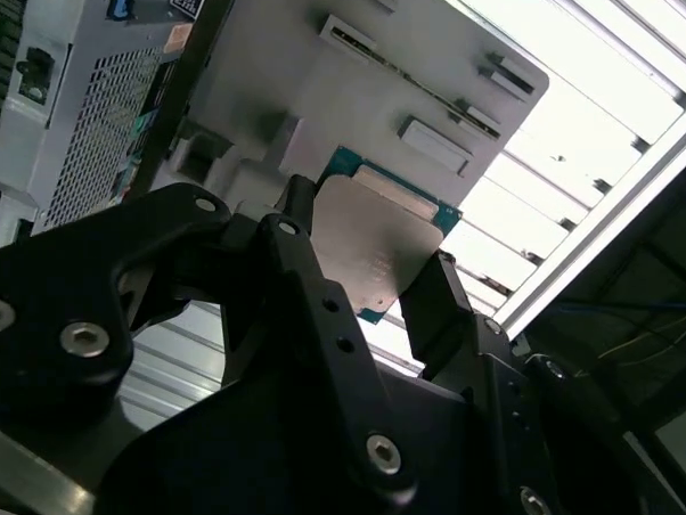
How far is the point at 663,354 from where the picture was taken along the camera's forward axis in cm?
147.3

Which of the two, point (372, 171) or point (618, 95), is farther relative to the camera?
point (618, 95)

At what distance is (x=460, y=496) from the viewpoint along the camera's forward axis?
7.0 centimetres

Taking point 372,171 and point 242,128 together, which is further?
point 242,128

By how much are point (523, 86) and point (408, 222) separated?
21.7cm

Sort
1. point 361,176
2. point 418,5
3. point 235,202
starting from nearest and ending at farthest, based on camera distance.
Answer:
point 361,176 → point 235,202 → point 418,5

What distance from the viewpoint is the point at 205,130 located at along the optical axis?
0.34 metres

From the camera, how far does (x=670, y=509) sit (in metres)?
0.08

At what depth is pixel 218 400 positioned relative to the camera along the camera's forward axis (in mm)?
68

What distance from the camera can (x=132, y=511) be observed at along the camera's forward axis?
5.1cm

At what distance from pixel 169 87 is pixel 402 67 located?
164 mm

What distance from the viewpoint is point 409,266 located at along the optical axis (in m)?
0.15

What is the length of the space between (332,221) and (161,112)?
0.24 m

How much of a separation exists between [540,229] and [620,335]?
1.29 meters

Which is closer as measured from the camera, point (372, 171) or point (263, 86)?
point (372, 171)

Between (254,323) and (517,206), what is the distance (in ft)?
1.07

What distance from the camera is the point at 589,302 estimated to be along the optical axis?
130.8cm

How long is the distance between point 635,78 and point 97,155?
0.37 metres

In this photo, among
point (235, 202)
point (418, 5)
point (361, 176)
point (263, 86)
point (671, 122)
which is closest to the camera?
point (361, 176)

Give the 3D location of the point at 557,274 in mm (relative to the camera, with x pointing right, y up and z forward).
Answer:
(192, -15, 404)

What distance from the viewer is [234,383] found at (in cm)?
7.4

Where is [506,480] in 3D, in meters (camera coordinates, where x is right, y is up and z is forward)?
(0.025, -0.034, 0.069)

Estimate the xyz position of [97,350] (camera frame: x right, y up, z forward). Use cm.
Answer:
(-3.3, -1.3, 6.0)
